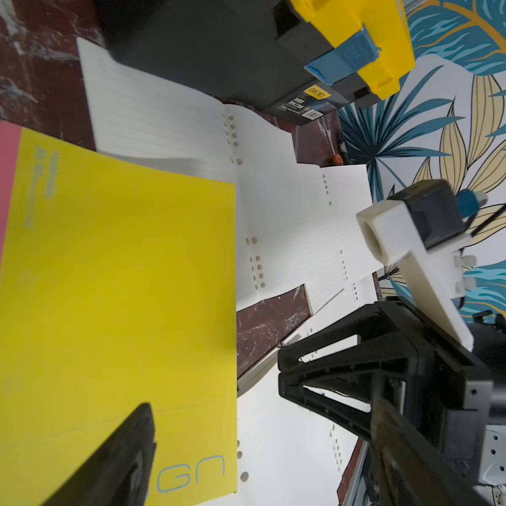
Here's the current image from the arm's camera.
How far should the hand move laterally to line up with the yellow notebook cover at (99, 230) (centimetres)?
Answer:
left: 10.5 centimetres
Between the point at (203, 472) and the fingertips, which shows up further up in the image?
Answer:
the fingertips
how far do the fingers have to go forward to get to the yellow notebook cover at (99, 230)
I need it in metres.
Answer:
0.106 metres
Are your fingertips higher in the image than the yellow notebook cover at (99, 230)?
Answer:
no
